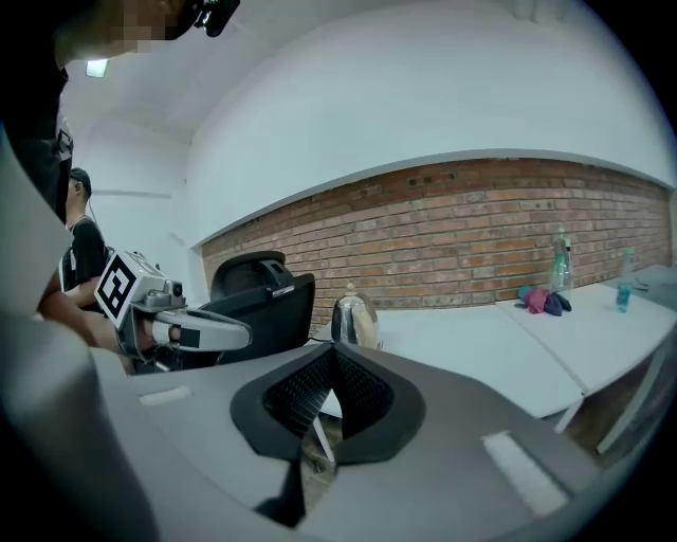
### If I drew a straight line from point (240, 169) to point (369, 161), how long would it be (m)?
Approximately 1.005 m

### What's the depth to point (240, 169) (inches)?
Approximately 40.6 in

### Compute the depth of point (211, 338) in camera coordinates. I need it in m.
Approximately 0.134 m

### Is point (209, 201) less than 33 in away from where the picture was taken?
Nope

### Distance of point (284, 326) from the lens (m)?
Approximately 0.573 m

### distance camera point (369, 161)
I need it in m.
Approximately 0.647 m

